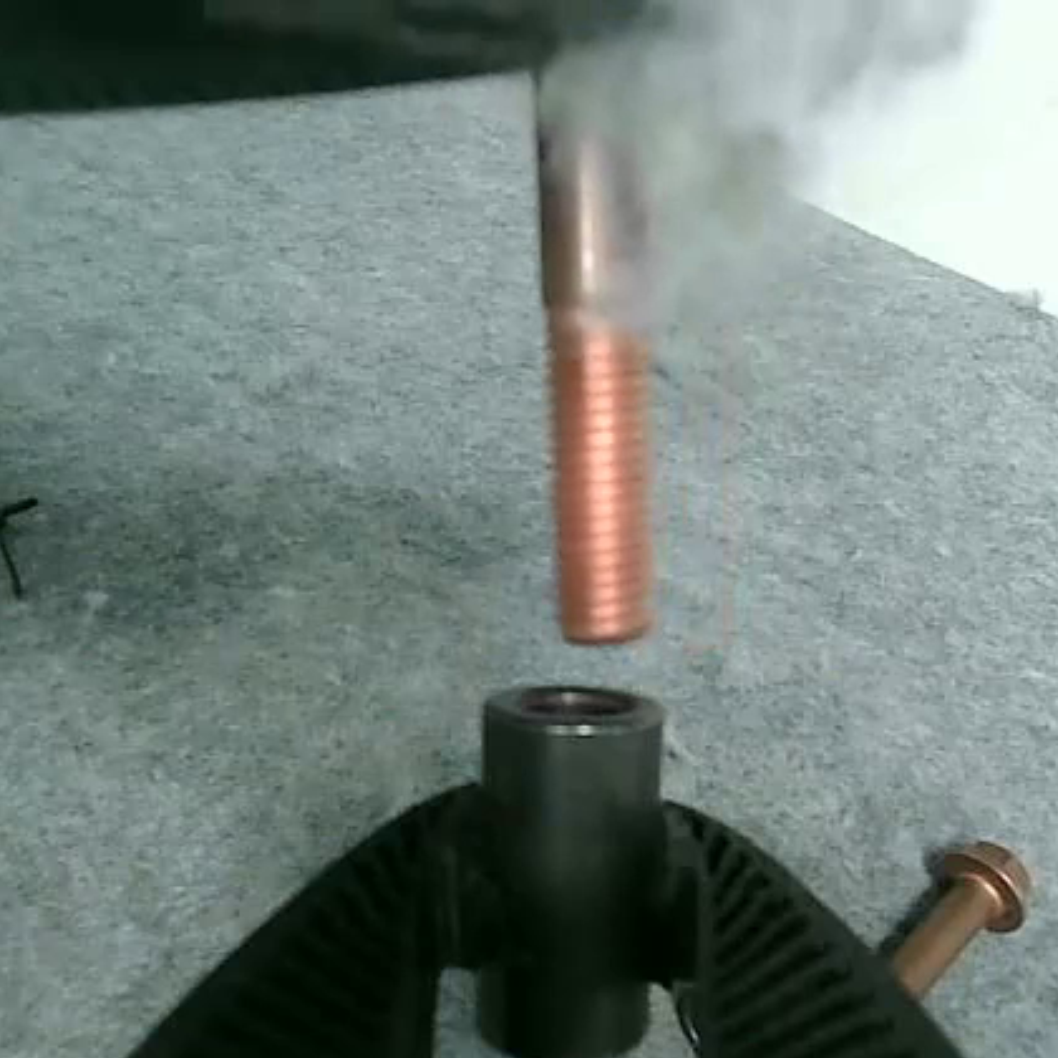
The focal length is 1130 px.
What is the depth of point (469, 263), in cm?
42.2
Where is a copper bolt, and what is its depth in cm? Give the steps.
Position in the image: (991, 882)
Edges: (897, 950), (1021, 863)
Apparent span = sqrt((1021 - 897)**2 + (950 - 863)**2) = 151 px
Actual span ~ 3.1 cm
Distance from the camera = focal length * actual span / apparent span = 1130 * 3.1 / 151 = 23.2 cm
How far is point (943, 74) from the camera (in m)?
0.439
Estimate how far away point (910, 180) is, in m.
0.467
